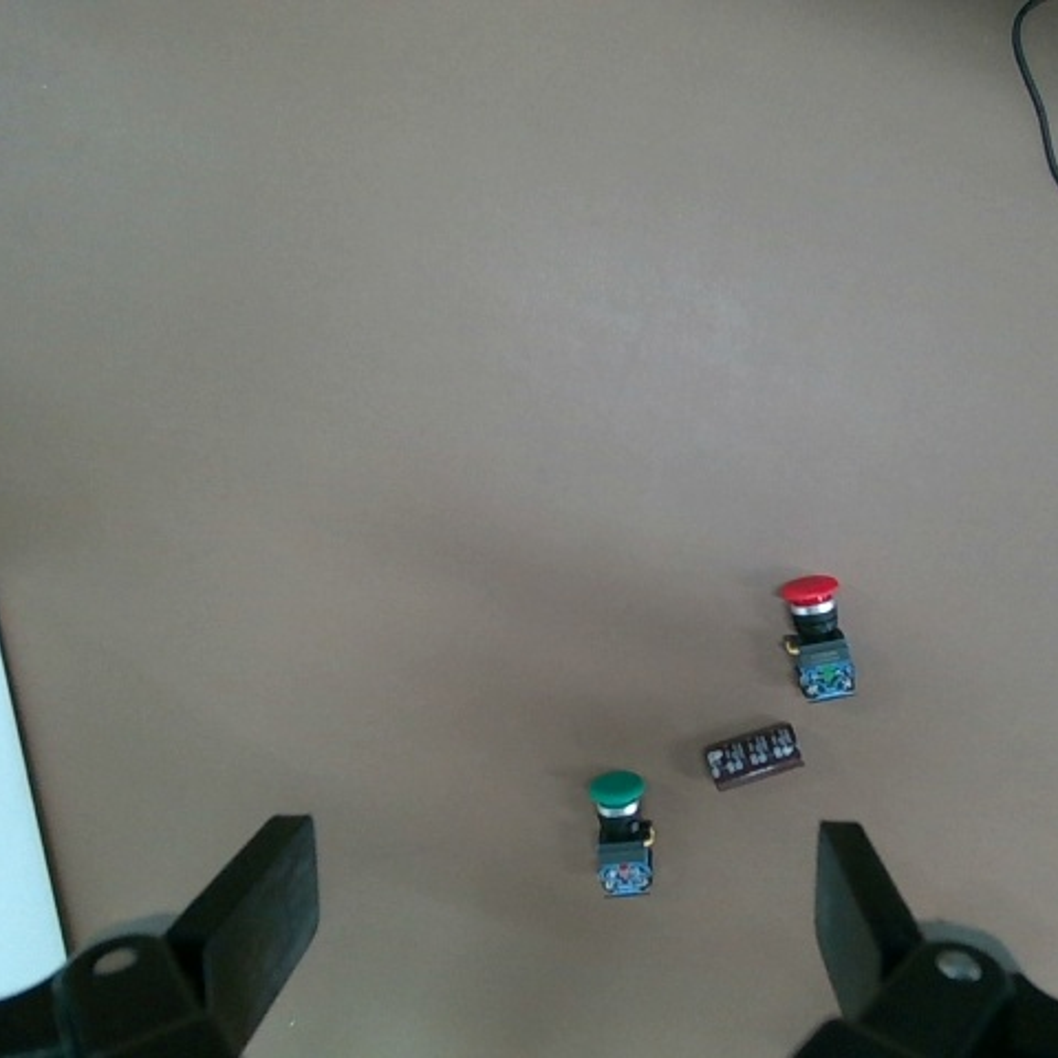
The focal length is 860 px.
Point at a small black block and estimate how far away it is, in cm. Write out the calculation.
Location: (757, 761)
Edges: (709, 769), (795, 742)
Apparent size = √((795 - 709)² + (769 - 742)²) = 90 px
True size ≈ 6.1 cm
Depth = focal length · true size / apparent size = 860 · 6.1 / 90 = 58.3 cm
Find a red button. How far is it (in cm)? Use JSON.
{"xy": [812, 629], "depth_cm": 55.8}
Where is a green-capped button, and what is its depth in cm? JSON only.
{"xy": [622, 827], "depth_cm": 58.2}
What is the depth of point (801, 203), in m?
0.553
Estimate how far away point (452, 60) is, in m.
0.553
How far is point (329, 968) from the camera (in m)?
0.625
